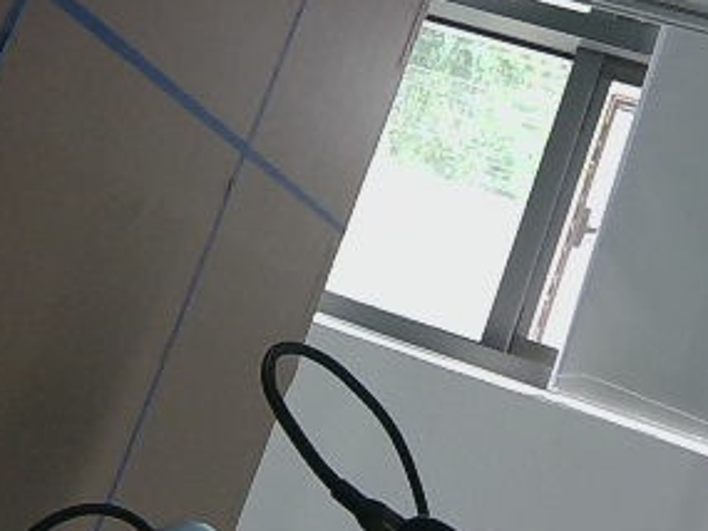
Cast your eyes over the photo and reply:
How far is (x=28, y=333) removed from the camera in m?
0.81

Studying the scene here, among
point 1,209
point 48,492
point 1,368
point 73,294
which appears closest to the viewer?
point 1,209

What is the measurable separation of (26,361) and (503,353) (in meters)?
1.96

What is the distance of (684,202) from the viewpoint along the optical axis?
98.95 inches

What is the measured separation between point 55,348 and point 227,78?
26.7cm

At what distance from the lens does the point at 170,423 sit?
110.4cm

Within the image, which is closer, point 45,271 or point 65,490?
point 45,271

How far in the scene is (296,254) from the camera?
1286mm

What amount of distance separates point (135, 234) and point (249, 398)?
1.429 feet

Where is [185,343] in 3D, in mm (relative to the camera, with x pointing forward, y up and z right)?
(1072, -70, -153)

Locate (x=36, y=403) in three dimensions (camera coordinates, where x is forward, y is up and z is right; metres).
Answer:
(0.854, -0.098, -0.228)

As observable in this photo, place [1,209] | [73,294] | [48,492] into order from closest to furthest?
[1,209] → [73,294] → [48,492]

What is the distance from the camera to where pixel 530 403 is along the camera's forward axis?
2.49 meters

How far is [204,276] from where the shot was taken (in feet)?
3.49

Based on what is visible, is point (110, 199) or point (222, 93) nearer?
point (110, 199)

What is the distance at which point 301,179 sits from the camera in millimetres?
1222

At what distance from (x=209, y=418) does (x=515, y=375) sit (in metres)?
1.55

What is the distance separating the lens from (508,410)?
2501 mm

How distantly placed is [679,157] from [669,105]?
122mm

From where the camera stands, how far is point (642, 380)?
2500 mm

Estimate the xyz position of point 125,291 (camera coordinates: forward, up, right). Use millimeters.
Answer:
(925, -20, -179)

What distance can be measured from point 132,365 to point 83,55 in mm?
323
